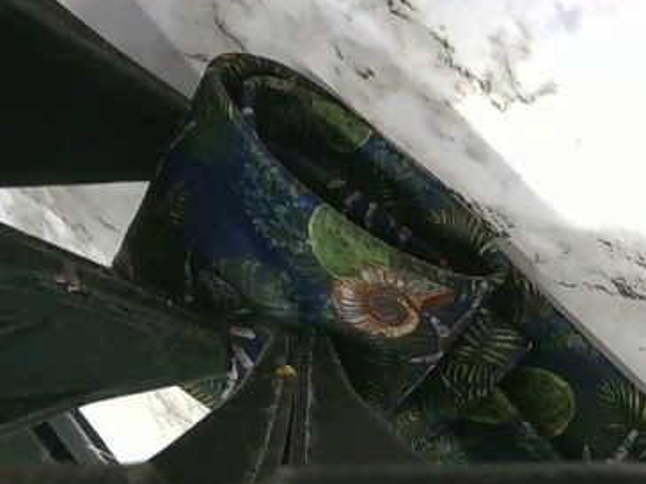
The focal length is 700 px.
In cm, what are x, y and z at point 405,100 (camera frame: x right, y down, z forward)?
(1.8, -3.2, 15.6)

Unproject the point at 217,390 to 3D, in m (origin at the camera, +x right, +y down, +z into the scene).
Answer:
(-0.023, 0.032, 0.150)

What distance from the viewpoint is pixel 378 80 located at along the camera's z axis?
0.159m

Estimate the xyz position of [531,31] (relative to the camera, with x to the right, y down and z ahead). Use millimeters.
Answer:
(41, -42, 138)

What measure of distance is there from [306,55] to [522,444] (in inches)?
4.01

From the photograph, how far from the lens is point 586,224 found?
141 millimetres

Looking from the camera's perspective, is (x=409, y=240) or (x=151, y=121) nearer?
(x=409, y=240)

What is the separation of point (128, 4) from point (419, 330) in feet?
0.417

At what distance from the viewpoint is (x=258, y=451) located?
8.5cm

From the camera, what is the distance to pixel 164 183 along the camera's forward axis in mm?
145

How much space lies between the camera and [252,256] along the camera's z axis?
0.447ft

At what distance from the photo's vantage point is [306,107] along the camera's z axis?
0.509 ft

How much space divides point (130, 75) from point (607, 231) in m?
0.111

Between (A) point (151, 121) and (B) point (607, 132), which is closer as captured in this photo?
(B) point (607, 132)

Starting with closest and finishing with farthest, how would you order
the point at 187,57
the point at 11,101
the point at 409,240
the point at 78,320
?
the point at 78,320 < the point at 409,240 < the point at 11,101 < the point at 187,57

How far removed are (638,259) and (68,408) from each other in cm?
11.5

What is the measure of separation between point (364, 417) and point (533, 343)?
6.3 centimetres

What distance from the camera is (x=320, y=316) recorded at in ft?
0.445

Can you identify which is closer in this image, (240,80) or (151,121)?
(240,80)

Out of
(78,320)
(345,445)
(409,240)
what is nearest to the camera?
(345,445)

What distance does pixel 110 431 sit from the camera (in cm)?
25.3

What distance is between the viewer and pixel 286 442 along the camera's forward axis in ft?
0.303
